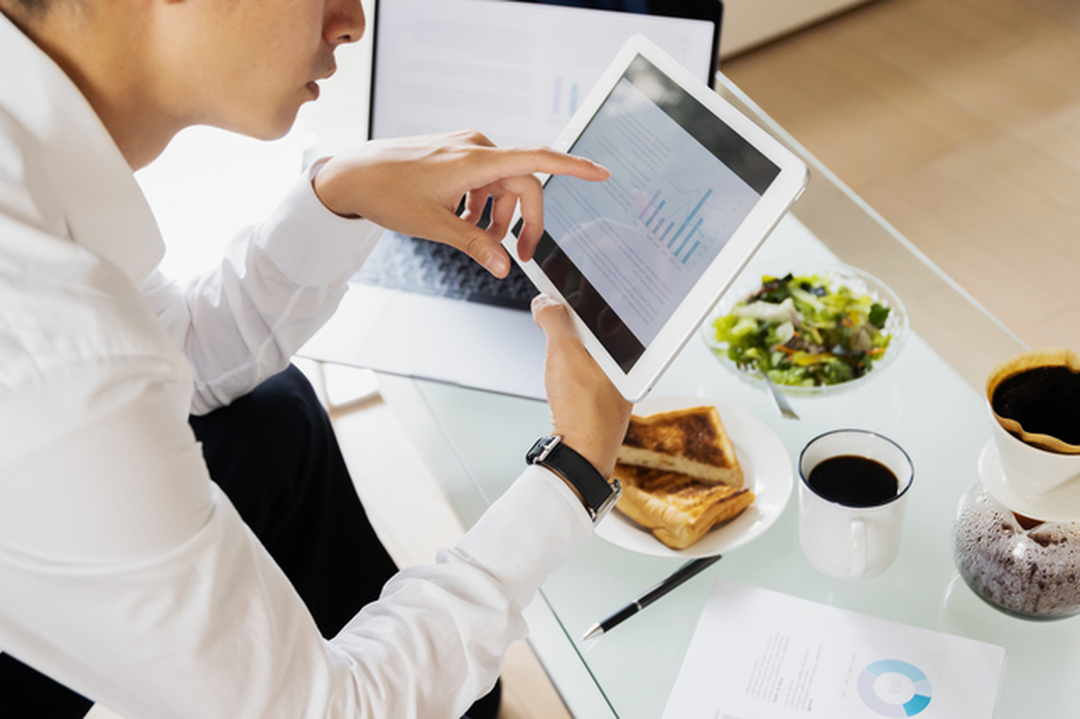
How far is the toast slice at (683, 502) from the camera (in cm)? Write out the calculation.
Endpoints: (613, 473), (751, 503)
Actual size ≈ 14.2 cm
Size in pixels = √((751 − 613)² + (503 − 473)²) = 141 px
Focal length ≈ 920 px
Distance from the camera = focal length × actual size / size in pixels = 920 × 14.2 / 141 = 92.7 cm
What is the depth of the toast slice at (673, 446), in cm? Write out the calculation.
Endpoints: (619, 449), (743, 475)
Actual size ≈ 13.7 cm
Size in pixels = √((743 − 619)² + (475 − 449)²) = 127 px
Distance from the camera = focal length × actual size / size in pixels = 920 × 13.7 / 127 = 99.2 cm
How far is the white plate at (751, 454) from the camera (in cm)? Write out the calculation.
Endpoints: (602, 518), (778, 518)
Actual size ≈ 18.3 cm
Size in pixels = 778 − 602 = 176 px
Distance from the camera = focal length × actual size / size in pixels = 920 × 18.3 / 176 = 95.7 cm
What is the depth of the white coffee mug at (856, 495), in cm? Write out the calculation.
Endpoints: (855, 429), (855, 578)
Actual size ≈ 13.7 cm
Size in pixels = 578 − 429 = 149 px
Distance from the camera = focal length × actual size / size in pixels = 920 × 13.7 / 149 = 84.6 cm
